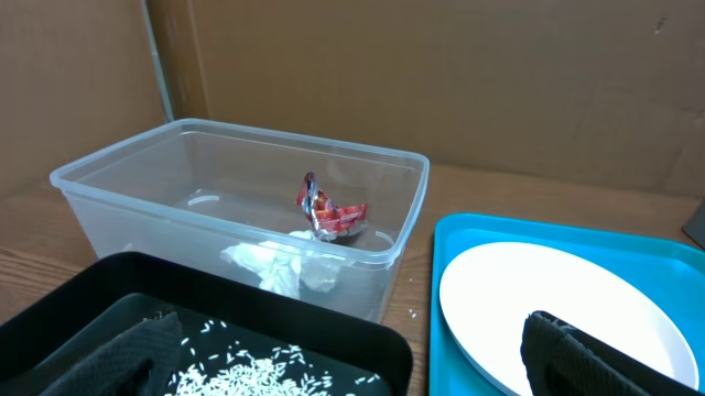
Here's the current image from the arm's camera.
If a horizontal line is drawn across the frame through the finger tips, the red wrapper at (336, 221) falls above it.
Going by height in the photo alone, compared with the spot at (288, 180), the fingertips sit lower.
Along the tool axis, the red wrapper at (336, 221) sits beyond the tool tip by 22.8 cm.
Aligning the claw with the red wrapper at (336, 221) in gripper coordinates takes 1.6 cm left and 9.9 cm down.
